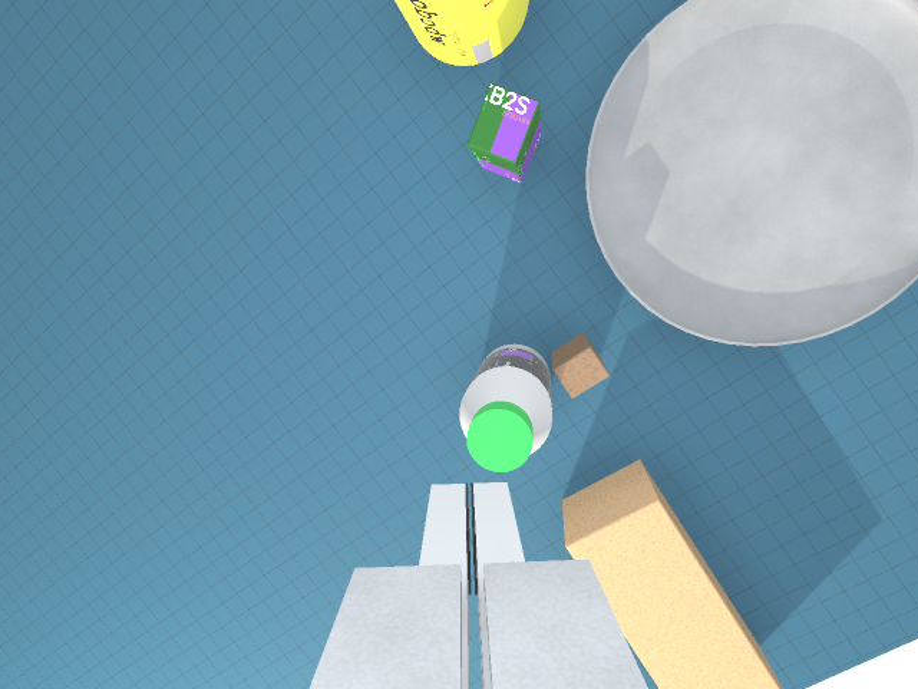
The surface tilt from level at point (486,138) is 0 deg.
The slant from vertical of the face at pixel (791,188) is 90 deg.
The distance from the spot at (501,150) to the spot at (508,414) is 13 cm.
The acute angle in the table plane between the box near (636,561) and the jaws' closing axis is 58 deg.
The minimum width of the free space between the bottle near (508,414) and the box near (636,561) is 7 cm.
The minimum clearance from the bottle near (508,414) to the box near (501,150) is 10 cm.
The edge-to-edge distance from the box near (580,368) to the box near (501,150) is 10 cm.
